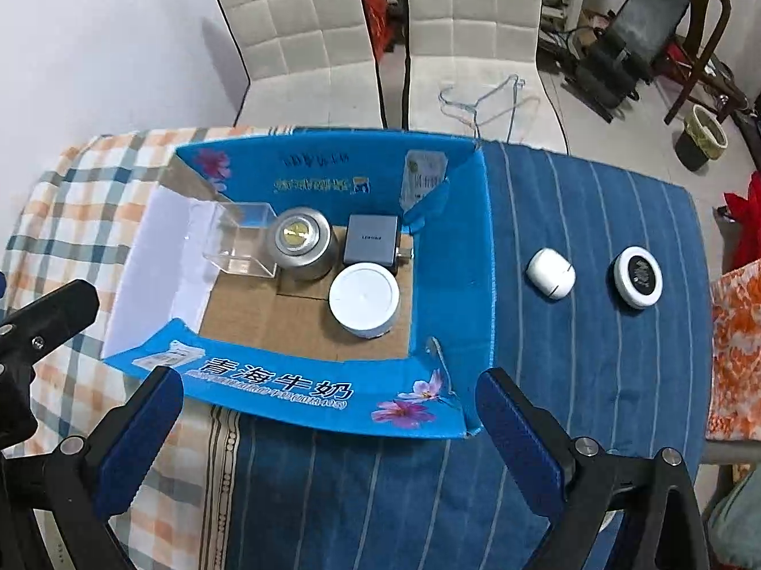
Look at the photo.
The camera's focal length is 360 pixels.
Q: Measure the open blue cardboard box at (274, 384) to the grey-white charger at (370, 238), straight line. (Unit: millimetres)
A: Roughly 176 millimetres.
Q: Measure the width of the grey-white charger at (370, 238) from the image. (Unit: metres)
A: I'd estimate 0.054 metres.
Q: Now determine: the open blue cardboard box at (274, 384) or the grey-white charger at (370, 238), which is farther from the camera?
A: The grey-white charger is further.
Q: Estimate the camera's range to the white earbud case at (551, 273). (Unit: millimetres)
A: It's about 332 millimetres away.
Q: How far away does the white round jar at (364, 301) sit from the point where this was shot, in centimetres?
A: It's about 33.9 centimetres away.
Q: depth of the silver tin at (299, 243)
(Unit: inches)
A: Its depth is about 14.2 inches.
